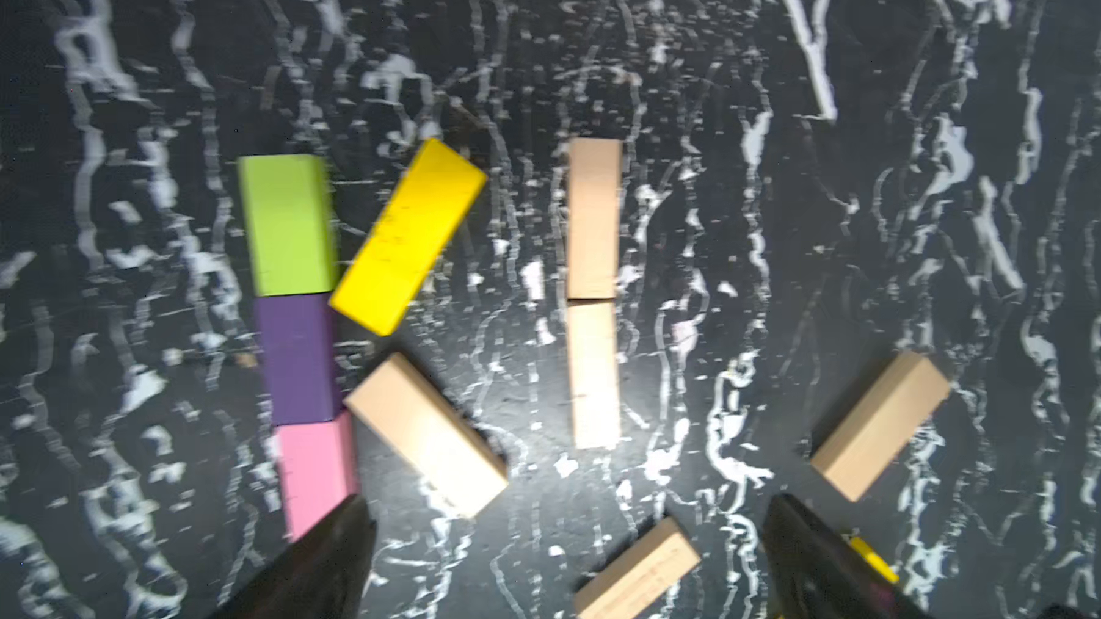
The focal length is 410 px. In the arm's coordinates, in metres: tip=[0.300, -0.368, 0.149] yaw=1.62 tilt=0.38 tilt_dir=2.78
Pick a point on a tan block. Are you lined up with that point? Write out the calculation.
Tan block: at (901, 399)
Going straight down, the gripper lands at: (536, 351)
Gap right in the picture ≈ 0.218 m
Gap up in the picture ≈ -0.032 m
Picture right, in the arm's axes = (cos(yaw), sin(yaw)) = (cos(1.62), sin(1.62)) = (-0.049, 0.999)
Picture up, in the arm's axes = (-sin(yaw), cos(yaw)) = (-0.999, -0.049)
Move = gap right × picture right + gap up × picture up = 0.218 × (-0.049, 0.999) + (-0.032) × (-0.999, -0.049) = (0.021, 0.219) m
New position = tip + move = (0.300, -0.368) + (0.021, 0.219) = (0.321, -0.149) m
Distance to move = √(0.021² + 0.219²) = 0.220 m
Lined up (within 0.02 m)? 0.220 ≥ 0.02, so no
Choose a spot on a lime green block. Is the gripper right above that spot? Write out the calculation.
Lime green block: at (283, 183)
Going straight down, the gripper lands at: (536, 351)
Gap right in the picture ≈ -0.115 m
Gap up in the picture ≈ 0.084 m
Picture right, in the arm's axes = (cos(yaw), sin(yaw)) = (cos(1.62), sin(1.62)) = (-0.049, 0.999)
Picture up, in the arm's axes = (-sin(yaw), cos(yaw)) = (-0.999, -0.049)
Move = gap right × picture right + gap up × picture up = -0.115 × (-0.049, 0.999) + 0.084 × (-0.999, -0.049) = (-0.078, -0.119) m
New position = tip + move = (0.300, -0.368) + (-0.078, -0.119) = (0.222, -0.487) m
Distance to move = √((-0.078)² + (-0.119)²) = 0.142 m
Lined up (within 0.02 m)? 0.142 ≥ 0.02, so no
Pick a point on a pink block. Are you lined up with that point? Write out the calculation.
Pink block: at (319, 473)
Going straight down, the gripper lands at: (536, 351)
Gap right in the picture ≈ -0.112 m
Gap up in the picture ≈ -0.052 m
Picture right, in the arm's axes = (cos(yaw), sin(yaw)) = (cos(1.62), sin(1.62)) = (-0.049, 0.999)
Picture up, in the arm's axes = (-sin(yaw), cos(yaw)) = (-0.999, -0.049)
Move = gap right × picture right + gap up × picture up = -0.112 × (-0.049, 0.999) + (-0.052) × (-0.999, -0.049) = (0.057, -0.109) m
New position = tip + move = (0.300, -0.368) + (0.057, -0.109) = (0.357, -0.477) m
Distance to move = √(0.057² + (-0.109)²) = 0.123 m
Lined up (within 0.02 m)? 0.123 ≥ 0.02, so no
